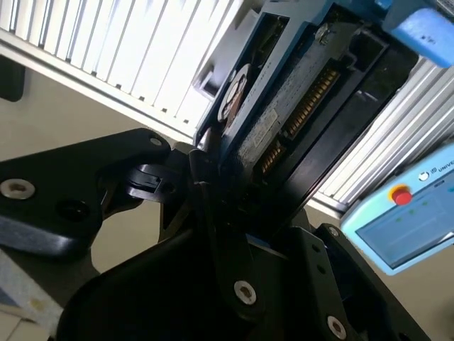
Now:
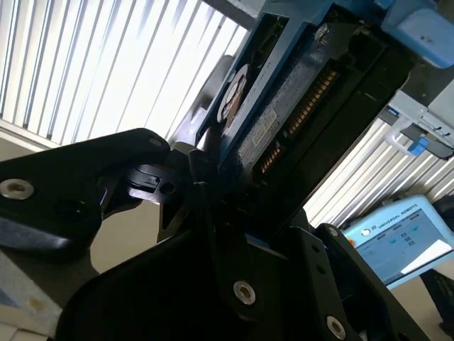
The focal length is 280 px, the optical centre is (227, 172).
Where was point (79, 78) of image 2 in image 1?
out of view
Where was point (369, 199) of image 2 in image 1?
[426, 140]
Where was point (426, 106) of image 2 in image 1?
out of view
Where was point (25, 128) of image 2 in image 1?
[42, 49]
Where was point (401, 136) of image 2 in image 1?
out of view
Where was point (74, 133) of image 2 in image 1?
[98, 54]
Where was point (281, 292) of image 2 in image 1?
on the gripper
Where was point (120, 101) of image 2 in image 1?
[152, 12]
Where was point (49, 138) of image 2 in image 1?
[68, 62]
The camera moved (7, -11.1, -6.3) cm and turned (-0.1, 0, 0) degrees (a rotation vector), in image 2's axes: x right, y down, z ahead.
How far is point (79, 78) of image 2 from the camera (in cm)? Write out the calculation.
In image 1: out of view, so can't triangulate
Depth ≈ 43.8 cm
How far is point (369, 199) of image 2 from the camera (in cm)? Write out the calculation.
In image 1: (426, 140)
Lens distortion: small
With the camera's turn undone = (426, 140) rotated by (0.1, 0, 0) degrees = (426, 140)
Parallax in y = 140 − 199 = -59 px
Pixels from centre = 140 − 172 = -32 px
Depth = (focal length × move down − pixels from centre × move ahead) ÷ parallax = (280 × (-11.1) − (-32) × (-6.3)) ÷ (-59) = (-3108 − 201.6) ÷ (-59) = -3309.6 ÷ (-59) = 56.1 cm
